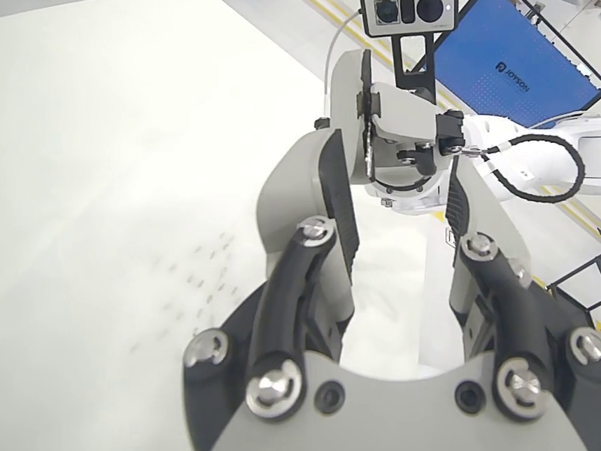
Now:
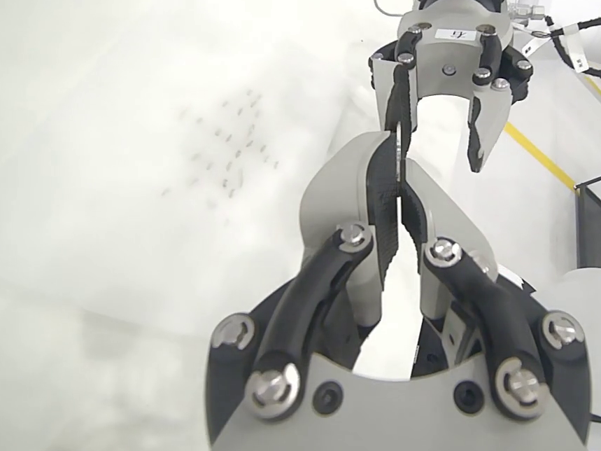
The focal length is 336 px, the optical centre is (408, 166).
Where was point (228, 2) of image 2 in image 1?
[205, 154]
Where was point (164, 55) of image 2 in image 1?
[142, 207]
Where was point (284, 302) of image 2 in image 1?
on the gripper
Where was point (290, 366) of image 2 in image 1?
on the gripper
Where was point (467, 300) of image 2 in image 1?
on the gripper
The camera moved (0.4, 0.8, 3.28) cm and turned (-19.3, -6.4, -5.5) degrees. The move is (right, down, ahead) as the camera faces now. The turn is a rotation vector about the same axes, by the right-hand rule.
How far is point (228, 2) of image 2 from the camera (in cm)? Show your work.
In image 1: (205, 154)
Lens distortion: small
With the camera's turn undone = (205, 154) rotated by (19.3, 6.4, 5.5) degrees = (247, 20)
Parallax in x = 247 - 228 = 19 px
Pixels from centre = 247 - 408 = -161 px
Depth = (focal length · move right - pixels from centre · move ahead) / parallax = (336 · 0.4 - (-161) · 3.28) / 19 = (134.4 - (-528.08)) / 19 = 662.48 / 19 = 34.9 cm
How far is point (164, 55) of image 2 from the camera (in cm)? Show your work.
In image 1: (142, 207)
Lens distortion: too large to triangulate
Estimated depth ≈ 28.3 cm
